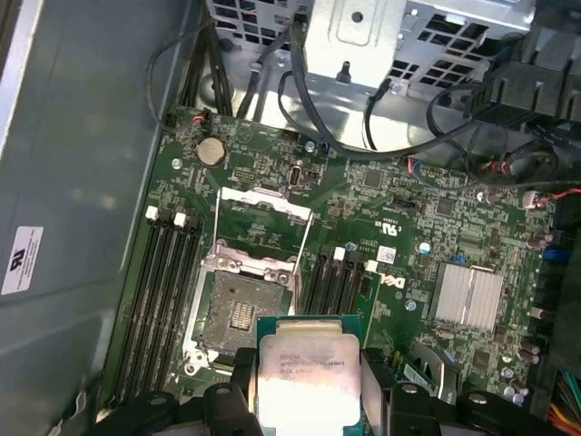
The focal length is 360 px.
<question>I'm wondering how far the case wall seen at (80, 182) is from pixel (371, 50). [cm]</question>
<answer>Somewhere around 17.0 cm.</answer>
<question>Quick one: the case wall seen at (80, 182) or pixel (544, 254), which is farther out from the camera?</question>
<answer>Pixel (544, 254) lies farther out.</answer>
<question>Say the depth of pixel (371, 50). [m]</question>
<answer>0.193 m from the camera.</answer>
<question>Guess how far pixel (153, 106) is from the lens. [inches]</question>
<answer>Depth: 9.9 in.</answer>
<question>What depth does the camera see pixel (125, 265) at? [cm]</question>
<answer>Somewhere near 26.5 cm.</answer>
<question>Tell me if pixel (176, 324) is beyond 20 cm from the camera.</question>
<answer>Yes</answer>
